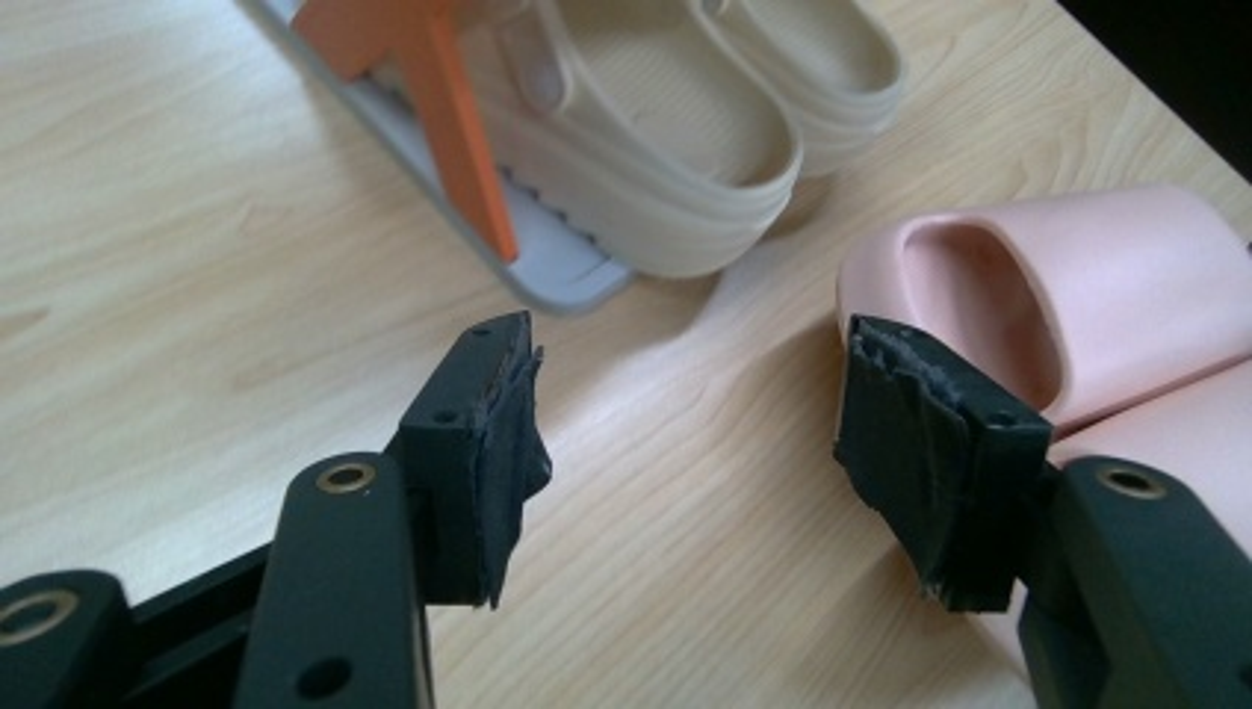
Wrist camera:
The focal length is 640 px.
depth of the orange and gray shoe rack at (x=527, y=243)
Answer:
Around 26.4 centimetres.
